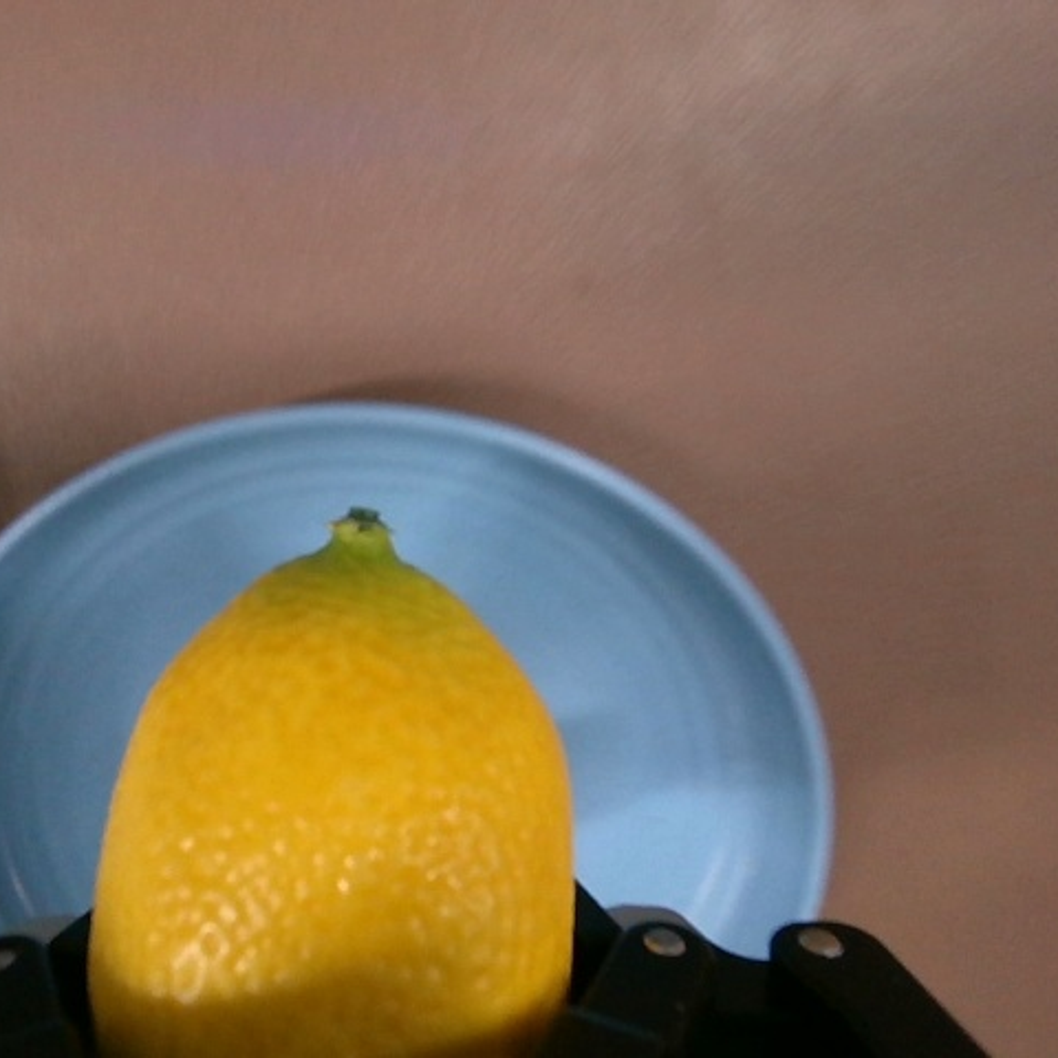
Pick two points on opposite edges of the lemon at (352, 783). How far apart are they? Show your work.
Real span ~ 5.5 cm
Endpoints: (117, 783), (567, 783)
Apparent span = 567 - 117 = 450 px
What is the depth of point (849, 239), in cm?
16.8
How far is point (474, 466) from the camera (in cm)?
16.2
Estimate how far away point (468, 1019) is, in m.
0.086
